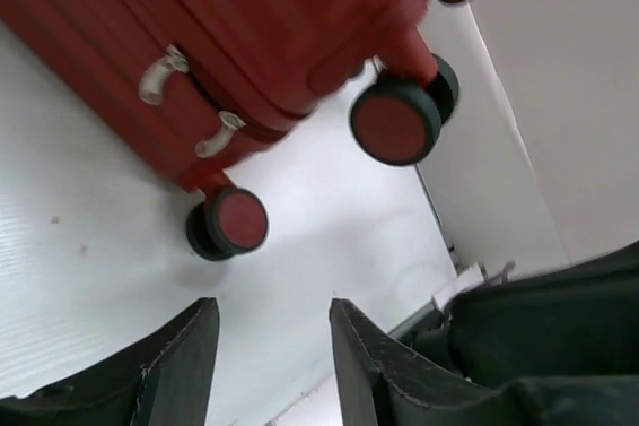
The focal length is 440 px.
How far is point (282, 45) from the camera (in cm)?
23.7
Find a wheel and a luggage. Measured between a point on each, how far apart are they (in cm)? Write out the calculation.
Wheel: pixel (394, 115), depth ≈ 25.2 cm
Luggage: pixel (203, 71), depth ≈ 25.7 cm
Gap in the image plane ≈ 11.4 cm
Depth gap = 25.7 − 25.2 = 0.5 cm
Straight-line distance = √(gap in the image plane² + depth gap²) = √(11.4² + 0.5²) = 11.4 cm
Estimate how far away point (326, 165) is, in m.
0.521
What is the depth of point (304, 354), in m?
0.417
